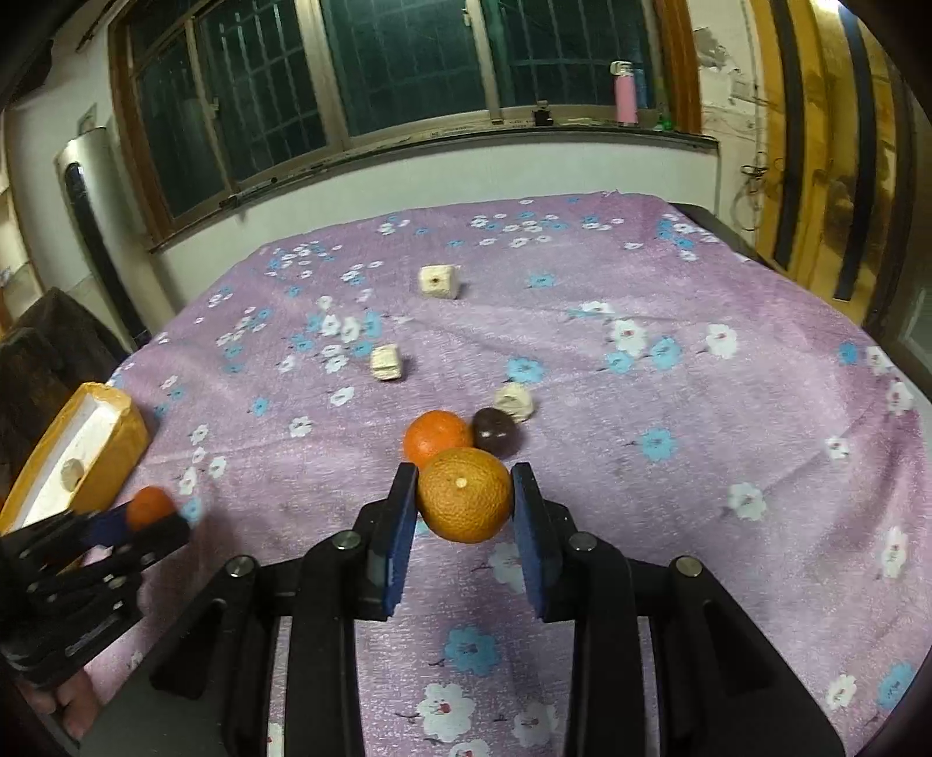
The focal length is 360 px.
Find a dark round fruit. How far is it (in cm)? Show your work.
Pixel: (496, 435)
Opposite edges: (472, 421), (519, 442)
Size in pixels = √((519 − 472)² + (442 − 421)²) = 51 px
Real size ≈ 2.6 cm
Distance from the camera = focal length × real size / size in pixels = 360 × 2.6 / 51 = 18.4 cm
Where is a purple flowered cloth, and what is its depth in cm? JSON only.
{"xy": [713, 416], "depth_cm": 16.2}
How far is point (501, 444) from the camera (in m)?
0.170
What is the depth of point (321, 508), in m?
0.169
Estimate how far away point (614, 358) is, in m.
0.212
